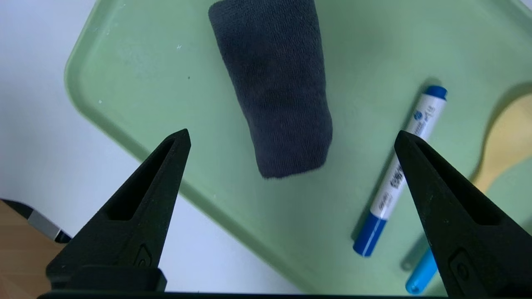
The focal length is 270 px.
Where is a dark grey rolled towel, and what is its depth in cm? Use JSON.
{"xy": [274, 83], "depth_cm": 17.1}
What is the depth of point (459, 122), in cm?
20.2
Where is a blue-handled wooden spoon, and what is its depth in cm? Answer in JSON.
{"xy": [503, 140], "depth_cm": 19.4}
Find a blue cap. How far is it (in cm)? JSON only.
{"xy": [370, 235], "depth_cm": 22.1}
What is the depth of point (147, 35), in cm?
22.2
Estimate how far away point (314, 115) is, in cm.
17.7
